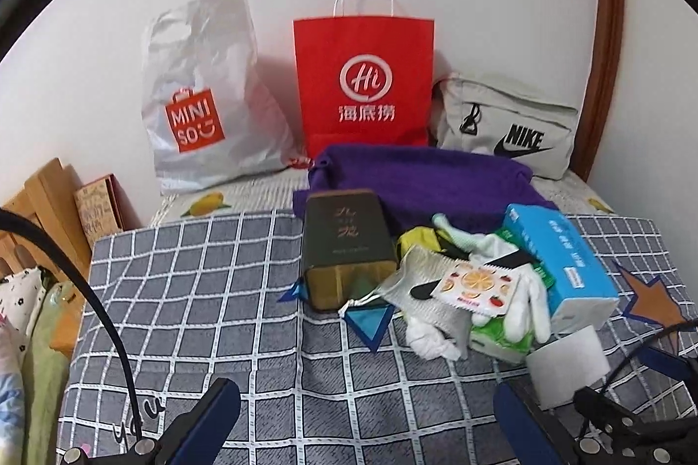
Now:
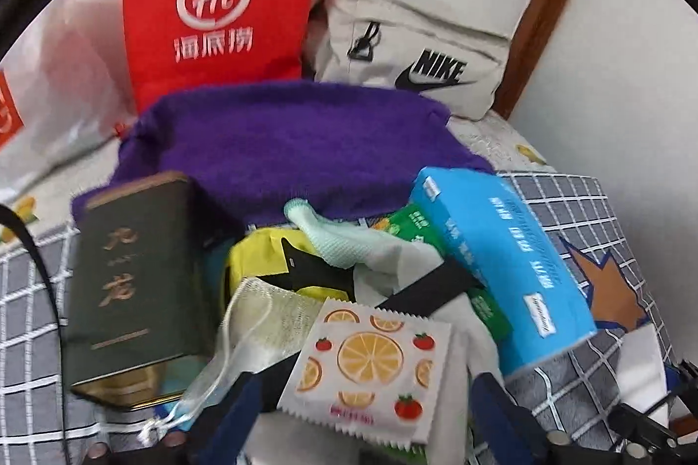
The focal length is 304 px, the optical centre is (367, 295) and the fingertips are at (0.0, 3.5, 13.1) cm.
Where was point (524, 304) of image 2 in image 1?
[564, 271]
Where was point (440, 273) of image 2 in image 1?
[516, 254]
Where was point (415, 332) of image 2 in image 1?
[501, 274]
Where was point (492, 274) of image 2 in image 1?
[546, 257]
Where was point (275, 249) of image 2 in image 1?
[425, 239]
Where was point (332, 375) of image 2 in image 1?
[458, 286]
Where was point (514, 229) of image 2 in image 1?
[562, 237]
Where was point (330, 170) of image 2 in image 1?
[452, 206]
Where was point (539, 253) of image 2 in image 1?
[576, 250]
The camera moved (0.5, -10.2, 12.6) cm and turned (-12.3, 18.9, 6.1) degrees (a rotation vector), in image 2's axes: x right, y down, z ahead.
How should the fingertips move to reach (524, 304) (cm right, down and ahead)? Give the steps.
In image 1: (564, 271)
Lens distortion: too large to triangulate
Depth ≈ 15.9 cm
Right of the camera ≈ 9.1 cm
Down from the camera ≈ 0.5 cm
From the fingertips = (right, down, depth) - fingertips = (9.1, 0.5, 15.9) - (0.0, 3.5, 13.1) = (9.1, -3.0, 2.8) cm
Would the fingertips close on that exact spot? no
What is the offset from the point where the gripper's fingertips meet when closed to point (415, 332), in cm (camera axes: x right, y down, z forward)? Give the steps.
In image 1: (501, 274)
Lens distortion: small
With the camera's turn undone = (501, 274) rotated by (12.3, -18.9, -6.1) degrees = (390, 202)
Disparity in y = 202 - 332 = -130 px
Pixels from centre = 202 - 295 = -93 px
Depth = (focal length × move down - pixels from centre × move ahead) / disparity = (304 × (-10.2) - (-93) × 12.6) / (-130) = (-3100.8 - (-1171.8)) / (-130) = -1929 / (-130) = 14.8 cm
Right of the camera = (x - centre x) × depth / focal length = (415 - 367) × 14.8 / 304 = 2.3 cm
Down from the camera = (y - centre y) × depth / focal length = (332 - 295) × 14.8 / 304 = 1.8 cm
From the fingertips = (right, down, depth) - fingertips = (2.3, 1.8, 14.8) - (0.0, 3.5, 13.1) = (2.3, -1.7, 1.7) cm
Would the fingertips close on that exact spot? no
